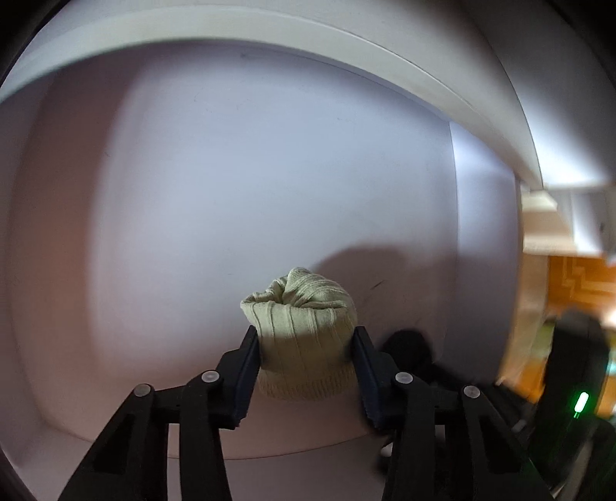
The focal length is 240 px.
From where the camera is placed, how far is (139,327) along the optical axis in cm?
11.8

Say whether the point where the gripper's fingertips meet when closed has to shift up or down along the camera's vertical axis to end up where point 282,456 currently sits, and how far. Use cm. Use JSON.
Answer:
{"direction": "down", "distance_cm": 13.1}

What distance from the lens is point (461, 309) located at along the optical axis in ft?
0.685

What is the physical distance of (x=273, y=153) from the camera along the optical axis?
0.141m

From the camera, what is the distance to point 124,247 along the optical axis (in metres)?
0.113

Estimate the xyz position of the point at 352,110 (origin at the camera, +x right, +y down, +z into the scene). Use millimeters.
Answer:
(40, -130, 164)

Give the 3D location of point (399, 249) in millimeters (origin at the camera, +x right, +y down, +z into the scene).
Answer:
(75, -13, 178)

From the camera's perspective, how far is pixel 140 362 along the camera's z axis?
0.387 ft

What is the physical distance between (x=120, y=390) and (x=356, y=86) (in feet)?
1.016

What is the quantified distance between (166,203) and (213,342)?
0.090 metres

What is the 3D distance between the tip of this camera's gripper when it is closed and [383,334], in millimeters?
83

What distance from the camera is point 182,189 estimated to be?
0.404 ft

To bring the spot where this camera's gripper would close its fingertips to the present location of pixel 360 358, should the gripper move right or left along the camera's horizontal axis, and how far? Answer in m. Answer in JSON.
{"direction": "right", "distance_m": 0.024}

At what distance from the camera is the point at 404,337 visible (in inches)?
7.41

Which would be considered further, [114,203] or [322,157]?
[322,157]

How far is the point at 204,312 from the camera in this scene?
13.2cm

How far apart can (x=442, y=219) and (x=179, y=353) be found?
9.55 inches

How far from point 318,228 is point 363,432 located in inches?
7.90

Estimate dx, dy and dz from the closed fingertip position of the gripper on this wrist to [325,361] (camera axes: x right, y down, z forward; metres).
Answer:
(0.010, 0.010, -0.026)

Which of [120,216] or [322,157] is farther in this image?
[322,157]

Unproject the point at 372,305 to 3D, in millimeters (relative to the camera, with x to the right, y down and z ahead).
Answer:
(51, 29, 174)

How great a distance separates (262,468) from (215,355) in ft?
0.374

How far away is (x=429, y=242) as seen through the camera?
7.49 inches

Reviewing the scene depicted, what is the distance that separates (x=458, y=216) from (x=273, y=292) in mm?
212
